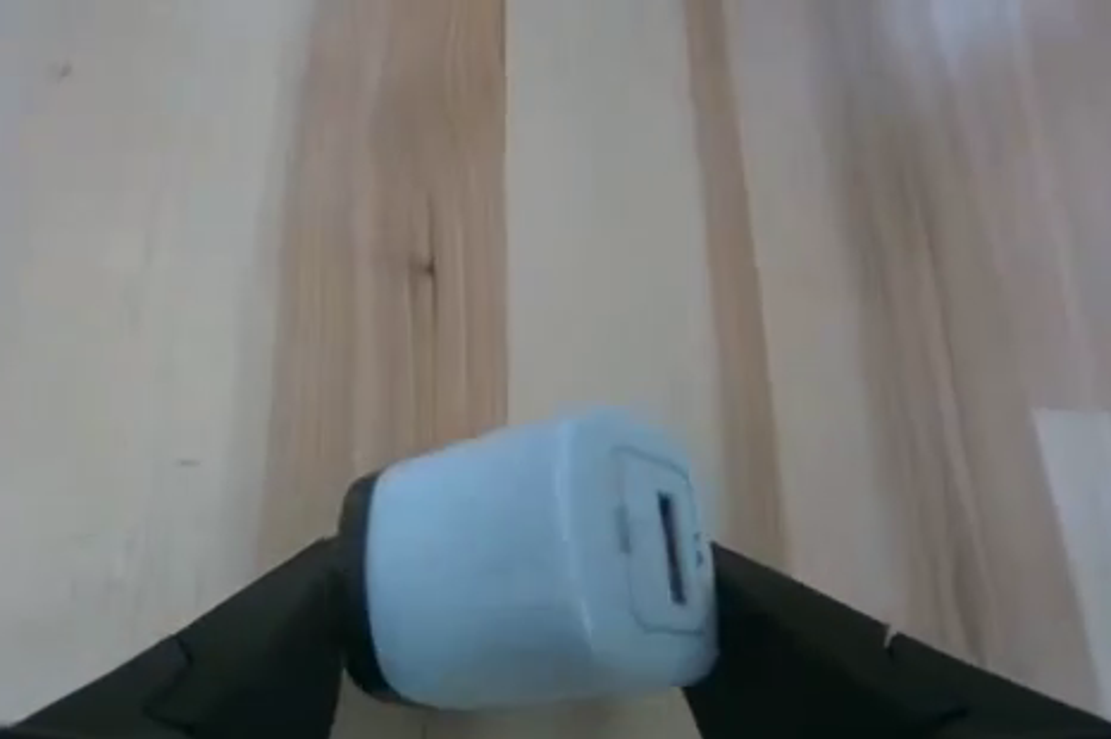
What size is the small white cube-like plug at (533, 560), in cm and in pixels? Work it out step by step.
True size ≈ 4.2 cm
Opposite edges: (351, 578), (707, 543)
Size in the image = √((707 - 351)² + (578 - 543)²) = 358 px
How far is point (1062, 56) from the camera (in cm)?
15.5
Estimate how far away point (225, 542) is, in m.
0.12
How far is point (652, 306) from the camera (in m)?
0.13
